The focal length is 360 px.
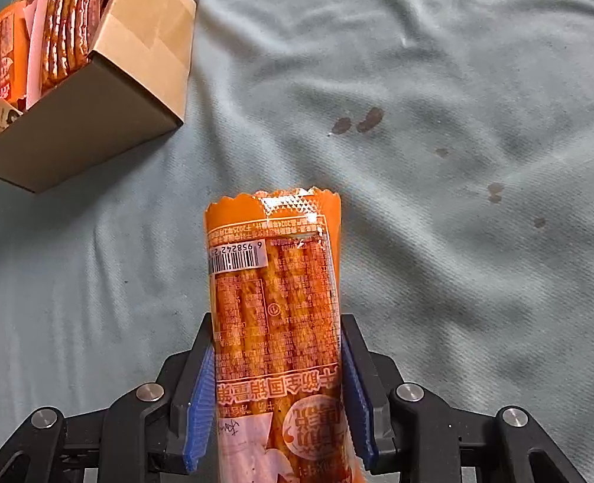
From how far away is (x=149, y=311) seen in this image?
0.582ft

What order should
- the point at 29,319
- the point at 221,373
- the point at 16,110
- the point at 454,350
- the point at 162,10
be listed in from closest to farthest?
the point at 221,373
the point at 454,350
the point at 16,110
the point at 162,10
the point at 29,319

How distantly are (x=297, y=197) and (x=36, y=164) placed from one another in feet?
0.698

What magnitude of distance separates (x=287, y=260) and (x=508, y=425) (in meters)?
0.073

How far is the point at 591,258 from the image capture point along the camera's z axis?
4.17 inches

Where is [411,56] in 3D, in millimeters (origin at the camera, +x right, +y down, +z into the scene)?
(56, -89, 155)

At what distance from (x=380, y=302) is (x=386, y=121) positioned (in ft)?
0.257

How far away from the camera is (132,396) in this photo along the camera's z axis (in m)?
0.074

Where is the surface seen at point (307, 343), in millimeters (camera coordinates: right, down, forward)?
(3, 28, 98)

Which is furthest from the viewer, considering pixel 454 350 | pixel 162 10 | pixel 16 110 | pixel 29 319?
pixel 29 319

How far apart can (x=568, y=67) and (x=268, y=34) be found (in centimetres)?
16.8

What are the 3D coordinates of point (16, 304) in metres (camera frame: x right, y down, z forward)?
(-0.227, 0.053, 0.230)

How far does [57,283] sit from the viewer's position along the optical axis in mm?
214

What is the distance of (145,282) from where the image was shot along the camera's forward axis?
0.183 m

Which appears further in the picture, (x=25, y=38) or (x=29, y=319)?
(x=29, y=319)

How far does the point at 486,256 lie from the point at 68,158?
0.251 meters

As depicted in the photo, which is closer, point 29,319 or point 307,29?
point 307,29

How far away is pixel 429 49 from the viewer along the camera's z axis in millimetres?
151

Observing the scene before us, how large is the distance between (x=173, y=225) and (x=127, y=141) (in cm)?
6.9

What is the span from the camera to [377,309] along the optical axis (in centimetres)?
13.9

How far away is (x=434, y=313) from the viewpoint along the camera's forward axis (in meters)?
0.130

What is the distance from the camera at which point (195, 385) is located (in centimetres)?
8.0

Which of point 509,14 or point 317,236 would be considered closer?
point 317,236
